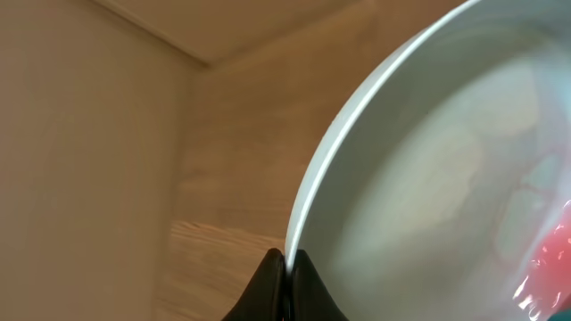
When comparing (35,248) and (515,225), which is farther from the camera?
(35,248)

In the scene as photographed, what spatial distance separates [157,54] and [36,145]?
320 mm

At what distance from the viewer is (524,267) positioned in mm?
154

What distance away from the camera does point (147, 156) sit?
26.01 inches

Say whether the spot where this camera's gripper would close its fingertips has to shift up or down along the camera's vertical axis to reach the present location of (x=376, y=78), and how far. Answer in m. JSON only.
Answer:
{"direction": "up", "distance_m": 0.058}

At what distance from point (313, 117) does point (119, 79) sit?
46.0 centimetres

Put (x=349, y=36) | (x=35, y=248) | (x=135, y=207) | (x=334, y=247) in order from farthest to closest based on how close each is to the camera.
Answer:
(x=135, y=207) > (x=35, y=248) > (x=349, y=36) > (x=334, y=247)

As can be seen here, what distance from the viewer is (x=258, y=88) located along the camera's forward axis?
570 millimetres

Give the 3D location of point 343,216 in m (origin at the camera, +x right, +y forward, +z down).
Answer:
(0.022, 0.112, 0.021)

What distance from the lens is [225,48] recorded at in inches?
25.96

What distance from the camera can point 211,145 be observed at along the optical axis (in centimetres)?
63.6

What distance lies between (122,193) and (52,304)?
22.7cm

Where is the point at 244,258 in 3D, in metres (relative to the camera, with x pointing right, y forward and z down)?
(-0.070, 0.483, 0.161)

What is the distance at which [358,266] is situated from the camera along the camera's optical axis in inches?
4.73

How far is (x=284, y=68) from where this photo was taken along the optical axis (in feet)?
1.743

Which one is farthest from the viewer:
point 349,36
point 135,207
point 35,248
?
point 135,207

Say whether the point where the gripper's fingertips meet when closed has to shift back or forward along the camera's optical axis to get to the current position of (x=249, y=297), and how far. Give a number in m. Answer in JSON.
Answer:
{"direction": "back", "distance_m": 0.032}

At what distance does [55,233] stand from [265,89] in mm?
475

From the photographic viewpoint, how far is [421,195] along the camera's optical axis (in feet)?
0.416

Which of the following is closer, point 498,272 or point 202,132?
point 498,272

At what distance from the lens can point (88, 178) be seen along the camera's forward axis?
0.578 metres

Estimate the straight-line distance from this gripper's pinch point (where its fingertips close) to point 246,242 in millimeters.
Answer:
414

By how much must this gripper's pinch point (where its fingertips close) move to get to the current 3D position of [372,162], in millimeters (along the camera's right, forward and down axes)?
(35, 19, -33)

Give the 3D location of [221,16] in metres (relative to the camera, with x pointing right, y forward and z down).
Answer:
(-0.127, 0.559, -0.282)

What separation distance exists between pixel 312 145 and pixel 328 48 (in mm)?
163

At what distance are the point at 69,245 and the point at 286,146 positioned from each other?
0.459m

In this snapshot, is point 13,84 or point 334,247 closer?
point 334,247
